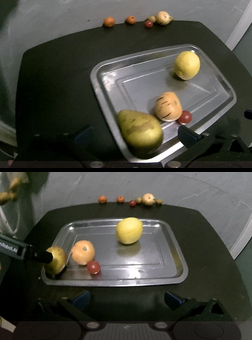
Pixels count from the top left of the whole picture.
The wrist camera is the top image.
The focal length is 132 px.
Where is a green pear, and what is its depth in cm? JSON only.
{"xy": [140, 131], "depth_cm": 14.0}
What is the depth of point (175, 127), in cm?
21.8
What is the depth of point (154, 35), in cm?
34.9
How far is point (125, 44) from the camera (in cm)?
30.8
